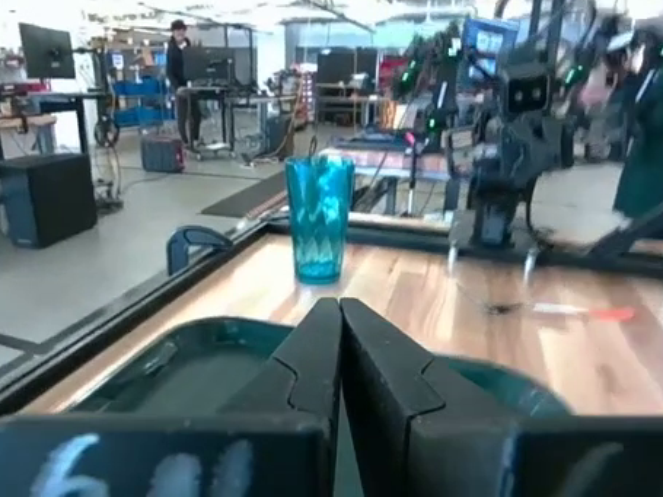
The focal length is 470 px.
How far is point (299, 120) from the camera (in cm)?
505.4
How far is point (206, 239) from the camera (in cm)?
67.9
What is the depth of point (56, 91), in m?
3.912
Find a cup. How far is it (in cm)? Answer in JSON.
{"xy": [321, 175], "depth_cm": 56.9}
